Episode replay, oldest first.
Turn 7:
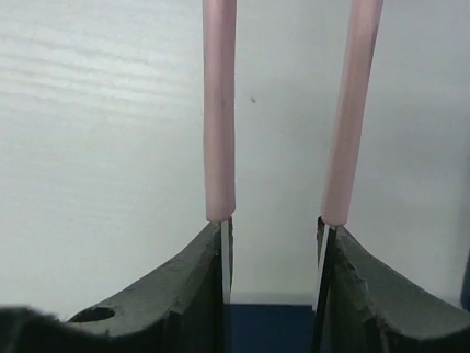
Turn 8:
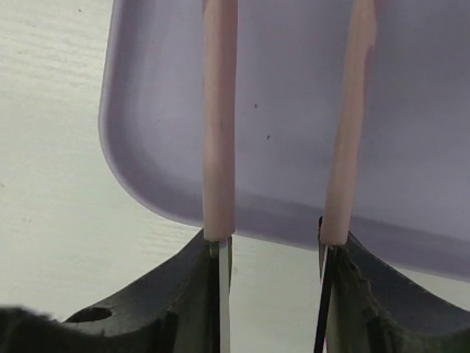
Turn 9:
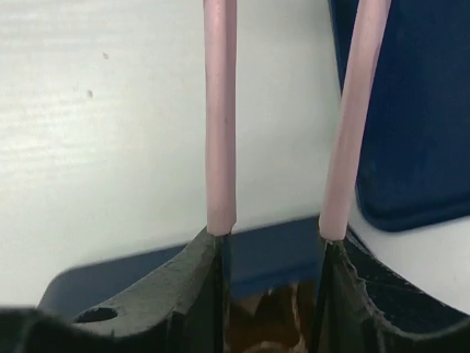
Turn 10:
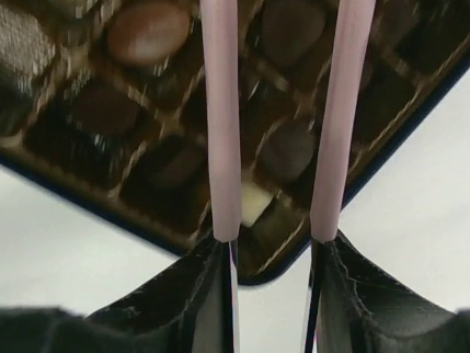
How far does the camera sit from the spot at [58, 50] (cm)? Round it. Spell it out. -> Twenty-one centimetres.
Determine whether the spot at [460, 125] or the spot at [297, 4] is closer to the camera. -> The spot at [297, 4].
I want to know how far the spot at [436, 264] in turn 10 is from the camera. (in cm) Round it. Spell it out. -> Thirty-five centimetres.
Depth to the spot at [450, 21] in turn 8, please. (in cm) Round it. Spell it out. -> Fifteen centimetres.
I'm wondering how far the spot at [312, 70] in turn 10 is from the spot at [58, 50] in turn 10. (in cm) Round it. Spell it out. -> Eleven centimetres.
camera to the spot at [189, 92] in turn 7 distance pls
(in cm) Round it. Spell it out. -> Twenty-one centimetres.
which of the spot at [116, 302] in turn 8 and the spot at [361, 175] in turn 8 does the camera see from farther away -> The spot at [361, 175] in turn 8.
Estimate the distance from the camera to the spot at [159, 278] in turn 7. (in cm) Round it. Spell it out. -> Ten centimetres.
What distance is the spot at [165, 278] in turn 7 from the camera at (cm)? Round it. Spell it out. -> Nine centimetres.
